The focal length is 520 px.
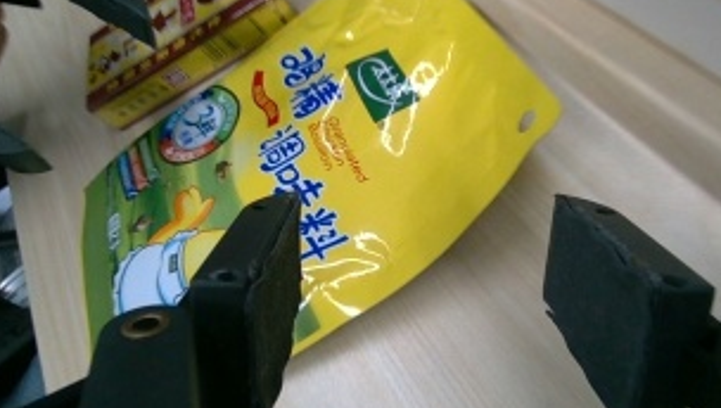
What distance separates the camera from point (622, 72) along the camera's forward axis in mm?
173

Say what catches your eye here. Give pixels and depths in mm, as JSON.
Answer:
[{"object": "small red-and-gold box", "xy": [190, 24], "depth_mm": 256}]

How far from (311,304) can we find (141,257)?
0.08 metres

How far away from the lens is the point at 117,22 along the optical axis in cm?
21.2

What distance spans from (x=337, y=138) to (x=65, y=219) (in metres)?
0.18

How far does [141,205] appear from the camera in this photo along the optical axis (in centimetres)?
22.4

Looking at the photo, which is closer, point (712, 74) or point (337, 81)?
point (712, 74)

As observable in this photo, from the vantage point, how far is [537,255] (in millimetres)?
164

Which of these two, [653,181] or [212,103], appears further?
[212,103]

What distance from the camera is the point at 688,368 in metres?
0.07

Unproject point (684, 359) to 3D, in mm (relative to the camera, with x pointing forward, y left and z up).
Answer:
(70, -44, -21)

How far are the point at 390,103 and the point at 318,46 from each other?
0.06 m

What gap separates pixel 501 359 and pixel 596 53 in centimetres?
11.2

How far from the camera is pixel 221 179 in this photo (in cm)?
20.7

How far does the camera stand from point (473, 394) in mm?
157

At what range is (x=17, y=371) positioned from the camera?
40.2 centimetres

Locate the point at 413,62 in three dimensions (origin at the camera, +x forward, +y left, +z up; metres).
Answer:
(0.197, -0.021, 0.054)

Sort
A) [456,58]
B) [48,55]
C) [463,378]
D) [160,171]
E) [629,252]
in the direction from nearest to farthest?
[629,252]
[463,378]
[456,58]
[160,171]
[48,55]
